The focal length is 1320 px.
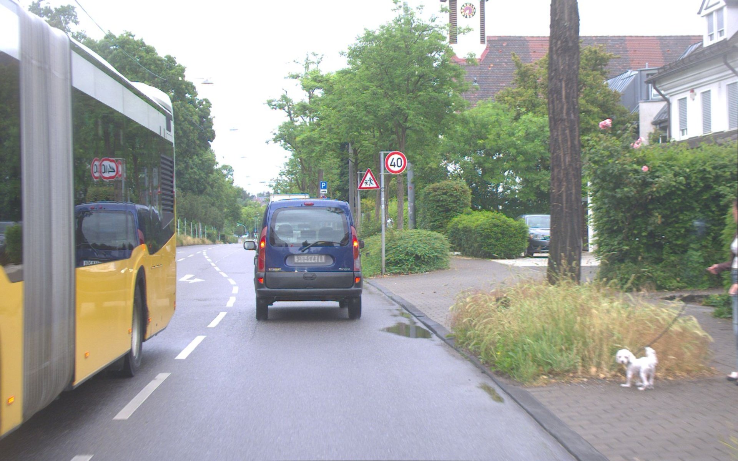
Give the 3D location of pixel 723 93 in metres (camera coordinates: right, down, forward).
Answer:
(11.37, -4.20, 41.99)

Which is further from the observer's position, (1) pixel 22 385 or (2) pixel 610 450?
(2) pixel 610 450

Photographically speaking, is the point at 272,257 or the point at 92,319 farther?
the point at 272,257

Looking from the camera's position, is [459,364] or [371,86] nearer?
[459,364]

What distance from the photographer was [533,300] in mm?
12626

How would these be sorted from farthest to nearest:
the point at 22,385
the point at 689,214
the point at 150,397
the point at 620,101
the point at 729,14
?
the point at 620,101 → the point at 729,14 → the point at 689,214 → the point at 150,397 → the point at 22,385

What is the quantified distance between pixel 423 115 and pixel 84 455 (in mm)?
27192

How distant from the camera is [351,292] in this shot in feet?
62.4

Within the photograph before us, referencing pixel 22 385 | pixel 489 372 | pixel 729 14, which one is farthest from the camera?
pixel 729 14

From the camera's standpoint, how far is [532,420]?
9853mm

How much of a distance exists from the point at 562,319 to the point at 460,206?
41.5m

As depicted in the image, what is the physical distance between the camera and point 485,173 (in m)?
57.5

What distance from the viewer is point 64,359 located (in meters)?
8.75

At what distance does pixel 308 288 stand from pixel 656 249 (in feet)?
28.0

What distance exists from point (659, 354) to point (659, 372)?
181mm

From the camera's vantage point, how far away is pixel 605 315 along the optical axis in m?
12.0

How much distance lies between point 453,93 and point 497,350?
78.3 ft

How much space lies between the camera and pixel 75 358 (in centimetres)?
918

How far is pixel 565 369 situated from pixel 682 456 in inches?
135

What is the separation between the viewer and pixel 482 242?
142ft

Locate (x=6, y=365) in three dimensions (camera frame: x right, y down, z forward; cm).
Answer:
(-196, 76, 716)

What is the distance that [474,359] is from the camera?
557 inches

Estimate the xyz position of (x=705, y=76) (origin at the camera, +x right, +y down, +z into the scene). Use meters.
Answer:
(11.04, -4.84, 42.88)
